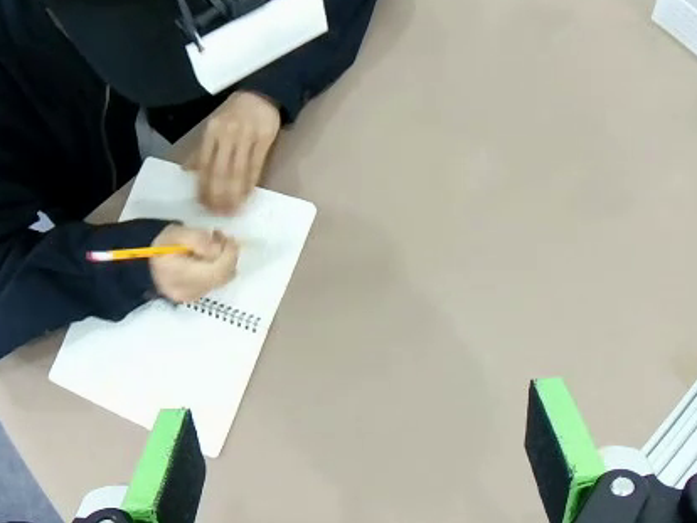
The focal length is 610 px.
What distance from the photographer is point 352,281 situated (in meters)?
0.619

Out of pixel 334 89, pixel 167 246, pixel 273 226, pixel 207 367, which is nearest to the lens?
pixel 167 246

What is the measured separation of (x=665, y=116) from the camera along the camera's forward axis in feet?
2.133

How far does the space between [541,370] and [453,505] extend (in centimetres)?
15.7

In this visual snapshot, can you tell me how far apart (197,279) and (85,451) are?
22.9 cm

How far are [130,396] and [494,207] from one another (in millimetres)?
429

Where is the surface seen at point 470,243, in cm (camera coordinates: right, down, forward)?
(12.7, -1.8, 62.3)

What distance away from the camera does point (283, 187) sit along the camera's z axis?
65.2cm

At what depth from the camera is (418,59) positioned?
2.258 ft

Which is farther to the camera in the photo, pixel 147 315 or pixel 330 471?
pixel 147 315

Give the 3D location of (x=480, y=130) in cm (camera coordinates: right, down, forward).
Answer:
(14.8, -14.5, 65.9)

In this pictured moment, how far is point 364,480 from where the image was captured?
0.564 m

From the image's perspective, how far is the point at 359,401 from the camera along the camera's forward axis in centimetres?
58.6

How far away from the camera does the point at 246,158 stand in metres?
0.613

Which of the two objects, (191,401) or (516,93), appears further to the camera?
(516,93)

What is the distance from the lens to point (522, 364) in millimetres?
586

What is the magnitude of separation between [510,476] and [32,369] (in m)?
0.518

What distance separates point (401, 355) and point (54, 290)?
355mm

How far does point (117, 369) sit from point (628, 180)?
593 millimetres

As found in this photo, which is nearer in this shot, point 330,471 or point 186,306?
point 330,471

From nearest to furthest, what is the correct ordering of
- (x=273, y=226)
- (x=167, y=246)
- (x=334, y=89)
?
(x=167, y=246) < (x=273, y=226) < (x=334, y=89)

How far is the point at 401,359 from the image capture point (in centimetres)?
59.5

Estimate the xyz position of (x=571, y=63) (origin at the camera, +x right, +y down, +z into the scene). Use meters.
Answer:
(0.272, -0.235, 0.676)
